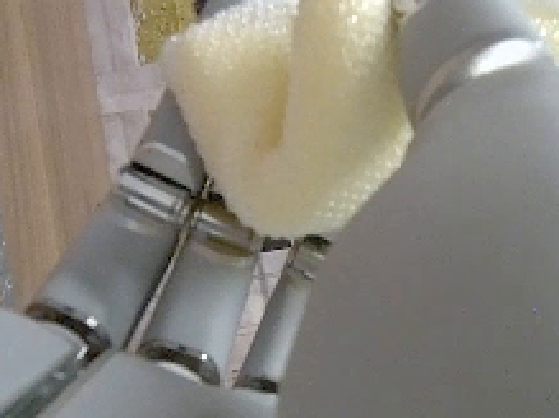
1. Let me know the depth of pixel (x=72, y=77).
I'd say 51.7 centimeters.
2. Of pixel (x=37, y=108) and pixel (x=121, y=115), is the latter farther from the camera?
Yes
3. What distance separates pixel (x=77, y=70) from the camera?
54.2 centimeters, roughly.
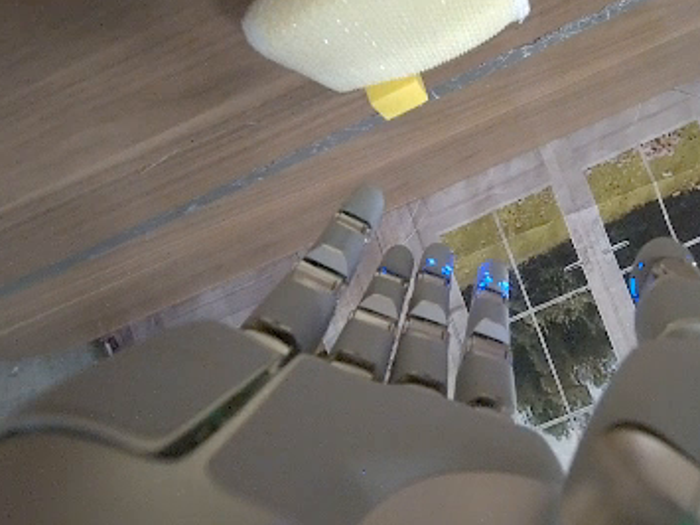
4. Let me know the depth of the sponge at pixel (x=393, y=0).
I'd say 16.3 centimeters.
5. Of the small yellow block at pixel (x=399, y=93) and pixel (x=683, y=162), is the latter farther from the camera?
Yes
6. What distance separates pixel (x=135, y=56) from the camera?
19.2 centimeters, roughly.
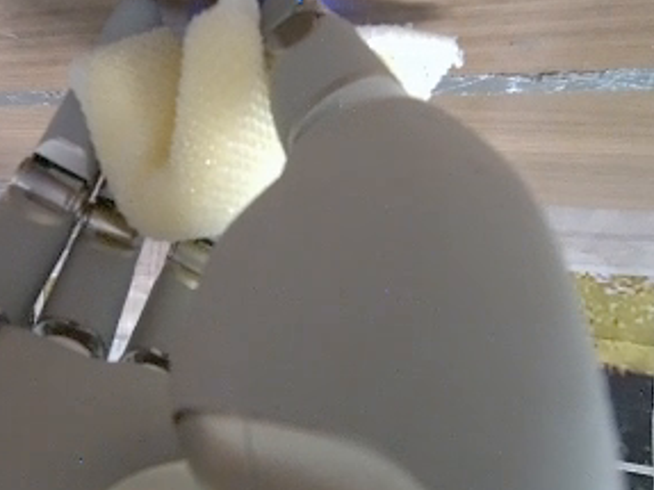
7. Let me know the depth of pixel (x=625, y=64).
I'd say 18.0 centimeters.
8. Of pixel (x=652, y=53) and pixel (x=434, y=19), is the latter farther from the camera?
No
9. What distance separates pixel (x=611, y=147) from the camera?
26.9 centimeters, roughly.
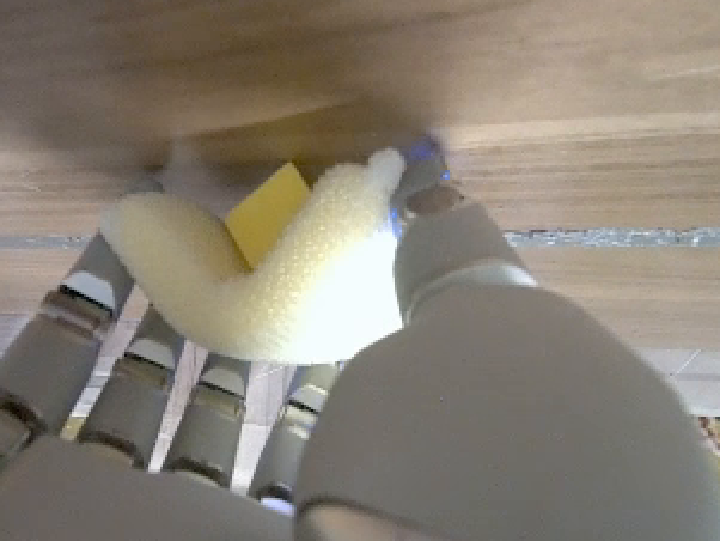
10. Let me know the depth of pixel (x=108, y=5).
I'd say 9.3 centimeters.
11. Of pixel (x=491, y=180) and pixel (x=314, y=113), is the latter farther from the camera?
No
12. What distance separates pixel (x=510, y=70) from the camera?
11.5 centimeters, roughly.
